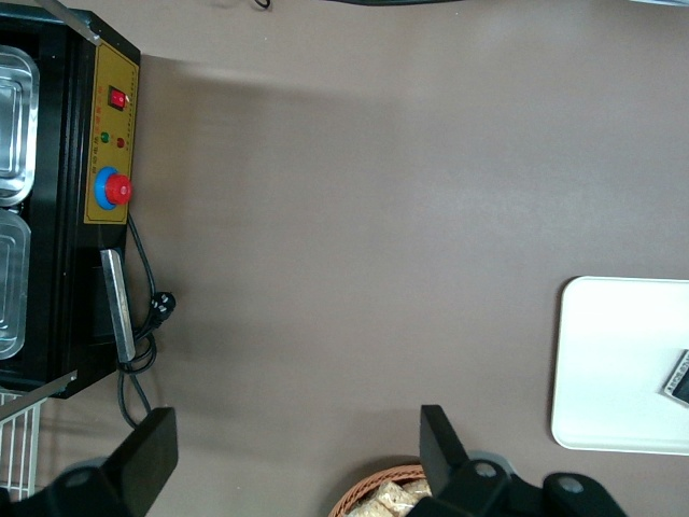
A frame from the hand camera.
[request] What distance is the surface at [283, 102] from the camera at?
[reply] 58.3cm
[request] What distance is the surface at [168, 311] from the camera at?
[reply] 57.5cm
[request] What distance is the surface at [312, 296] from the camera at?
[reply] 60.3cm
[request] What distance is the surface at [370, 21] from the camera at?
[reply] 57.5cm
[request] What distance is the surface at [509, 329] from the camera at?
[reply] 60.1cm
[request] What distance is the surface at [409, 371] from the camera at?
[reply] 61.0cm
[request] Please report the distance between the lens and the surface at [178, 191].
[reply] 59.3cm
